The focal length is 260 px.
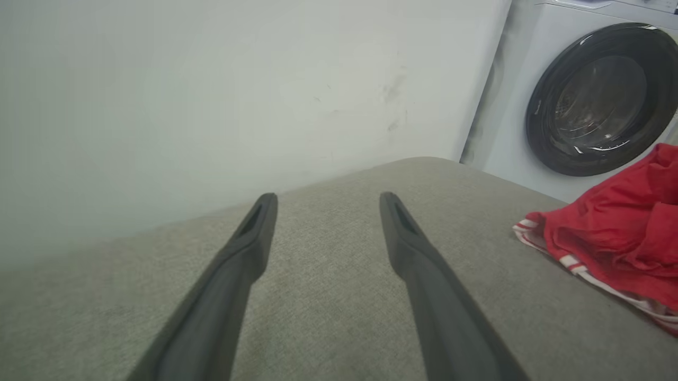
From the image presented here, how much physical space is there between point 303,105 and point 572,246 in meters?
0.444

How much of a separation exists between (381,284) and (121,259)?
21.9 centimetres

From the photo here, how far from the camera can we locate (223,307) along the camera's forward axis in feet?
0.200

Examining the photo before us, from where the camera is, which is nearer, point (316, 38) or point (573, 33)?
point (316, 38)

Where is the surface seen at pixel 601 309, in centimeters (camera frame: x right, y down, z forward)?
(22.4, 10.8, 20.7)

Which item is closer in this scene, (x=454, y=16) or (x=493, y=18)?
(x=454, y=16)

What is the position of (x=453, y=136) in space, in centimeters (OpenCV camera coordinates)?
(41.3, -16.3, 92.6)

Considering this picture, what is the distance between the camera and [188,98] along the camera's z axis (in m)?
0.369

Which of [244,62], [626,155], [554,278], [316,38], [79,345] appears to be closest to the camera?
[79,345]

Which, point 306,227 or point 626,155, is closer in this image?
point 306,227

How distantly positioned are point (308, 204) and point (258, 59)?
0.850ft

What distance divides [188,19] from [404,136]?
575 millimetres

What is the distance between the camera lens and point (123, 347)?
14.4 centimetres

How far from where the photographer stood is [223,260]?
7.1 cm

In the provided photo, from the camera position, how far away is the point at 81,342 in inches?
5.68

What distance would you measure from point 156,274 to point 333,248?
0.474 ft

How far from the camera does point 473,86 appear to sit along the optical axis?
2.842 ft

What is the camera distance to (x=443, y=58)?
0.715 meters

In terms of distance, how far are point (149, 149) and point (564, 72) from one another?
40.94 inches

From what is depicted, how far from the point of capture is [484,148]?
3.068 ft

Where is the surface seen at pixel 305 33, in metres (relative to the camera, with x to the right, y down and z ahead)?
(-0.056, -0.260, 0.449)

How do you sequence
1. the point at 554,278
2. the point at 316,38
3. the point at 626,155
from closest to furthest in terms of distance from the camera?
1. the point at 554,278
2. the point at 316,38
3. the point at 626,155

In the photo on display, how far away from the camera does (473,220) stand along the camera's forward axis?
31.1 centimetres
